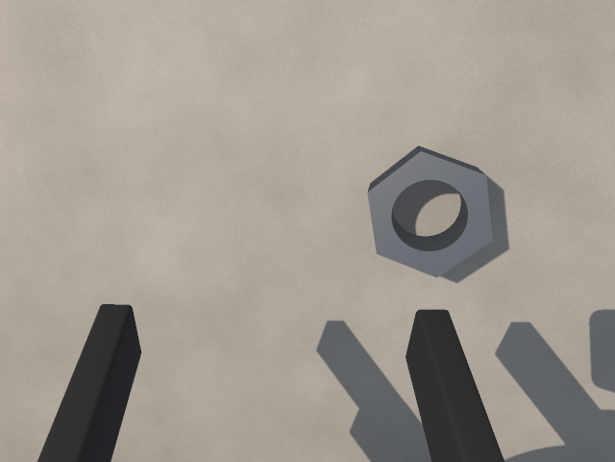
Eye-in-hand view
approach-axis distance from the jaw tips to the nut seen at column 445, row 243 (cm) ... 5.8
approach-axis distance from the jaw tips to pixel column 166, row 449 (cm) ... 5.4
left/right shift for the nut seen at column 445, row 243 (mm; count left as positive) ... -60
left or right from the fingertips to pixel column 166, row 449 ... left
